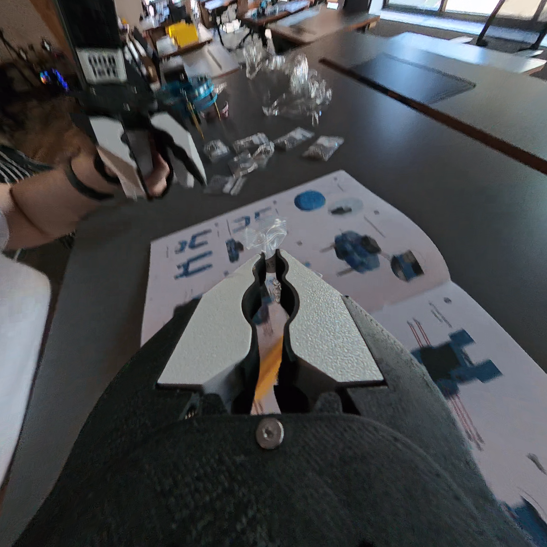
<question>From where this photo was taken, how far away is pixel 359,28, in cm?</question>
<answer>219.1 cm</answer>
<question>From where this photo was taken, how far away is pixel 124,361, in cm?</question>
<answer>22.6 cm</answer>
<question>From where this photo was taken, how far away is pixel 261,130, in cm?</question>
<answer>44.0 cm</answer>
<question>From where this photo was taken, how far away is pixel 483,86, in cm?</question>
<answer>37.6 cm</answer>
